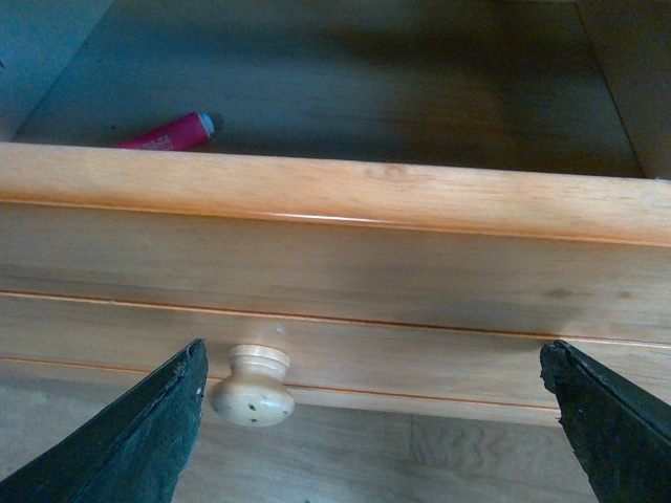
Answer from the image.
Compared with the jaws, the pink marker is off to the left.
Aligning the TCP with the round pale knob requires a shift to the left.
Projected onto the approach axis, the distance from the fingertips to the pink marker comes to 15.1 cm.
